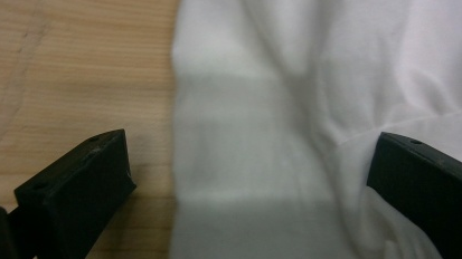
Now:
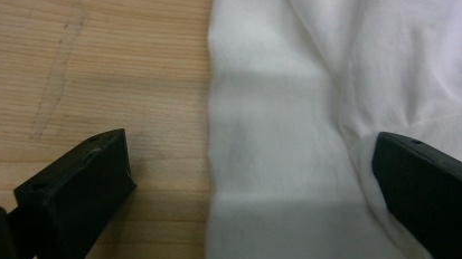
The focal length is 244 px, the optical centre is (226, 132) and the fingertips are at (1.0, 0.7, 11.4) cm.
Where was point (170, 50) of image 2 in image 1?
[132, 59]
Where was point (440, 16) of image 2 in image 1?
[398, 24]
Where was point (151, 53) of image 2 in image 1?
[113, 61]
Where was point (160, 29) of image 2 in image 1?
[123, 38]
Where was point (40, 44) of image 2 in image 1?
out of view
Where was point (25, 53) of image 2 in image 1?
out of view
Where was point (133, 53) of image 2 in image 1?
[95, 62]
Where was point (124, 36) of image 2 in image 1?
[86, 45]
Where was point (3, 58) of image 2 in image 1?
out of view
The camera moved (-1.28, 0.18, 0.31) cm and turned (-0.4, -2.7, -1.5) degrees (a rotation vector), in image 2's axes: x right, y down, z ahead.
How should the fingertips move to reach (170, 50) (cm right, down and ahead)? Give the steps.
Same point in image 1: (132, 59)
Lens distortion: small
With the camera's turn undone = (132, 59) rotated by (0.4, 2.7, 1.5) degrees = (147, 56)
Parallax in x = 147 - 170 = -23 px
Pixels from centre = 147 - 226 = -79 px
Depth = (focal length · move right - pixels from centre · move ahead) / parallax = (244 · (-1.28) - (-79) · 0.31) / (-23) = (-312.32 - (-24.49)) / (-23) = -287.83 / (-23) = 12.5 cm
Right of the camera = (x - centre x) · depth / focal length = (170 - 226) · 12.5 / 244 = -2.9 cm
Down from the camera = (y - centre y) · depth / focal length = (50 - 132) · 12.5 / 244 = -4.2 cm
Offset = (right, down, depth) - fingertips = (-2.9, -4.2, 12.5) - (1.0, 0.7, 11.4) = (-3.9, -4.9, 1.1) cm
Between the fingers? no
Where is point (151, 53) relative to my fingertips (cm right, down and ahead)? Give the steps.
Same point in image 1: (113, 61)
Lens distortion: small
With the camera's turn undone = (113, 61) rotated by (0.4, 2.7, 1.5) degrees = (128, 58)
Parallax in x = 128 - 151 = -23 px
Pixels from centre = 128 - 226 = -98 px
Depth = (focal length · move right - pixels from centre · move ahead) / parallax = (244 · (-1.28) - (-98) · 0.31) / (-23) = (-312.32 - (-30.38)) / (-23) = -281.94 / (-23) = 12.3 cm
Right of the camera = (x - centre x) · depth / focal length = (151 - 226) · 12.3 / 244 = -3.8 cm
Down from the camera = (y - centre y) · depth / focal length = (53 - 132) · 12.3 / 244 = -4.0 cm
Offset = (right, down, depth) - fingertips = (-3.8, -4.0, 12.3) - (1.0, 0.7, 11.4) = (-4.8, -4.7, 0.9) cm
Between the fingers? no
